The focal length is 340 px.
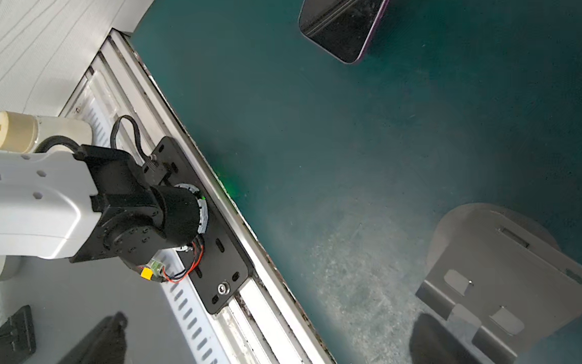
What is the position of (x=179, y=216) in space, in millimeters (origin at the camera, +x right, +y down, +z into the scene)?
(-111, 31, 339)

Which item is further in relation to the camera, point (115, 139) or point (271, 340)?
point (115, 139)

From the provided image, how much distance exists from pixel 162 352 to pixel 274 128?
0.27 m

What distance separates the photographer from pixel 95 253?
0.27 meters

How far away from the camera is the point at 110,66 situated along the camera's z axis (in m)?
0.51

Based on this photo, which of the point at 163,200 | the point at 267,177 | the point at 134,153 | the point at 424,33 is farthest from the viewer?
the point at 134,153

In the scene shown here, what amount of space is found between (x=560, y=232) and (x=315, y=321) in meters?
0.20

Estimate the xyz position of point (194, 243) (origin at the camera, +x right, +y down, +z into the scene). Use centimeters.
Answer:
(-10.6, 6.1, 37.9)

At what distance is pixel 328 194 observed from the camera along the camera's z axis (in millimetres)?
331

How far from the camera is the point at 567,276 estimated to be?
170 millimetres

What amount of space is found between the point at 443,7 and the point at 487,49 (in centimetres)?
5.1

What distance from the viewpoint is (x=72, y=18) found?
457 mm

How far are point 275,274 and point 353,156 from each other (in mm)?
136

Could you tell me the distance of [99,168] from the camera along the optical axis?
28.0 centimetres

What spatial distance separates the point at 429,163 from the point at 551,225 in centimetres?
8.6

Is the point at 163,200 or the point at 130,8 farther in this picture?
the point at 130,8

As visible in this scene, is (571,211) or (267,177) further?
(267,177)

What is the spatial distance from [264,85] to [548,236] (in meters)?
0.27

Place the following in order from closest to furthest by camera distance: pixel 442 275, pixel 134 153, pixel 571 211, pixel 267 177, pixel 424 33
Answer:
pixel 442 275 → pixel 571 211 → pixel 424 33 → pixel 267 177 → pixel 134 153

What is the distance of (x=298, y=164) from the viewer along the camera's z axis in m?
0.35

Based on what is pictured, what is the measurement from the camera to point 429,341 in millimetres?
92

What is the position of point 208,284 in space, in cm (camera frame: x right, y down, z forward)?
(-8.9, 10.0, 37.6)

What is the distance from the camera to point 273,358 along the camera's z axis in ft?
1.14
